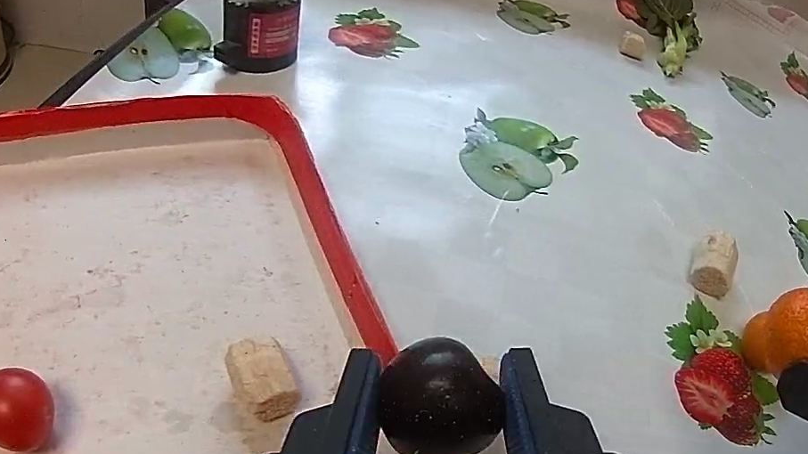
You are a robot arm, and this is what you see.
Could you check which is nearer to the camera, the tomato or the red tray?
The tomato.
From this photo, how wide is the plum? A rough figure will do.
1 inch.
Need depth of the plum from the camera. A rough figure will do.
4 inches.
